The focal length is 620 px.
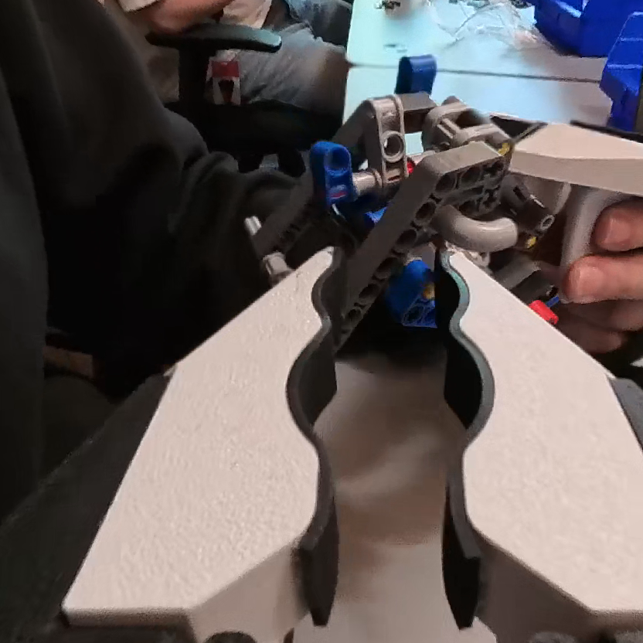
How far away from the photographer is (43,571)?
0.07 m

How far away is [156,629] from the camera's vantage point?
0.213 feet

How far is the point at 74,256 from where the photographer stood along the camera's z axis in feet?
1.15

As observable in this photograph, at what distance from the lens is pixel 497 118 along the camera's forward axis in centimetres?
19.6

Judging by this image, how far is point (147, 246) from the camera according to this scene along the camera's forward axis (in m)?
0.35

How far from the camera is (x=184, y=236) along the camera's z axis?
1.155 feet

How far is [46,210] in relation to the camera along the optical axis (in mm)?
329

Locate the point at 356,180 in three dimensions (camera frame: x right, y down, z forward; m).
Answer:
(0.010, -0.037, 0.160)

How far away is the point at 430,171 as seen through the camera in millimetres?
142

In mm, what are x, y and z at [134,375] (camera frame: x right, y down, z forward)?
(-108, 30, 387)

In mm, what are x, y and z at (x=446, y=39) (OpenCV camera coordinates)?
(182, -405, 859)

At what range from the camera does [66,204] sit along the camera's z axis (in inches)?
12.87
